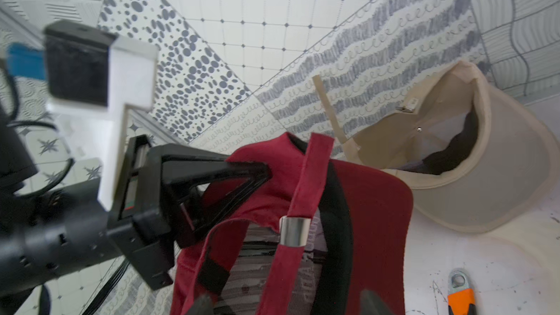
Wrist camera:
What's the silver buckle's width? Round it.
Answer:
About 2 centimeters
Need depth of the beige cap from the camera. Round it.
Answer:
About 34 centimeters
